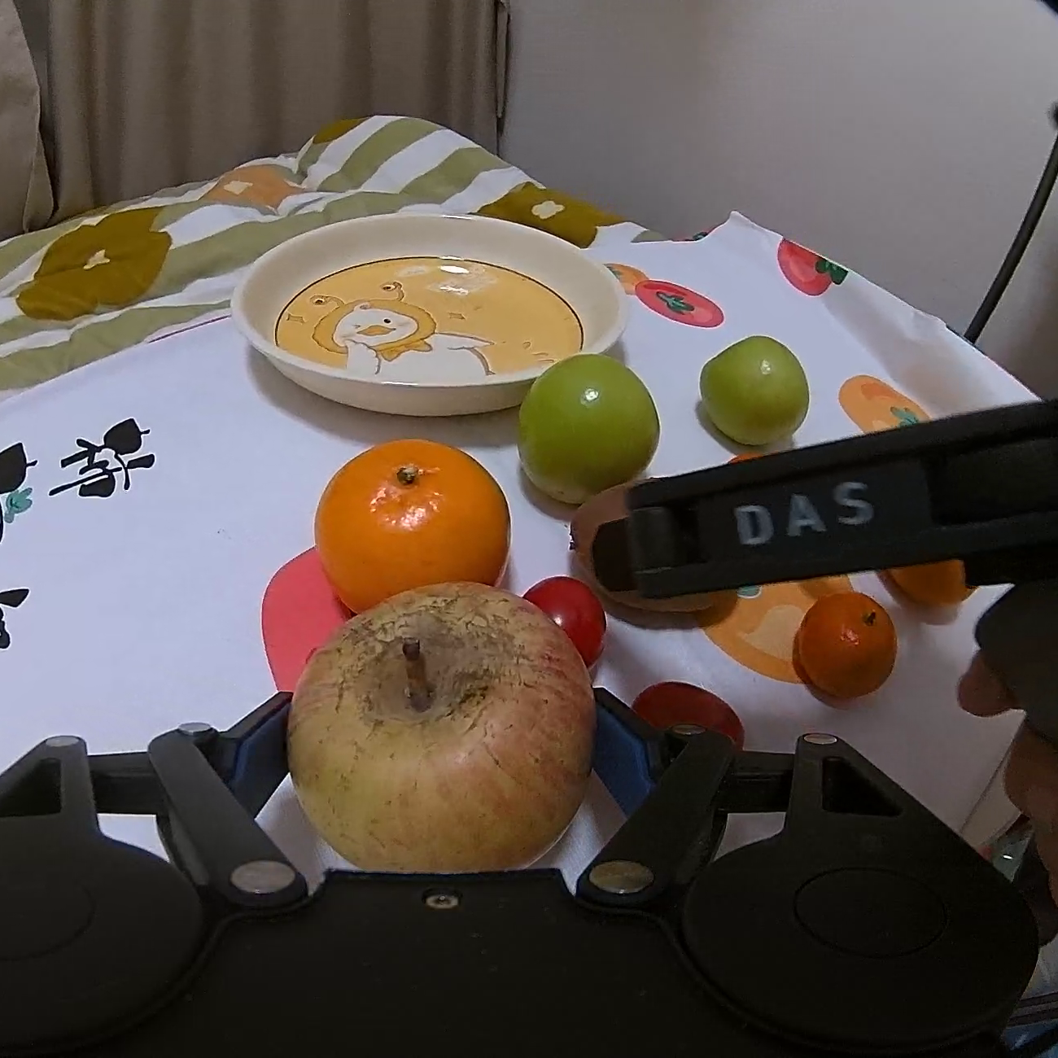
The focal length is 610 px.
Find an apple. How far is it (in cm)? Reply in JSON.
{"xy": [443, 725], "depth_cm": 11.0}
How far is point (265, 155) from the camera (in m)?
1.07
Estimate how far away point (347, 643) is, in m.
0.13
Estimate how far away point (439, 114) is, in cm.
116.4
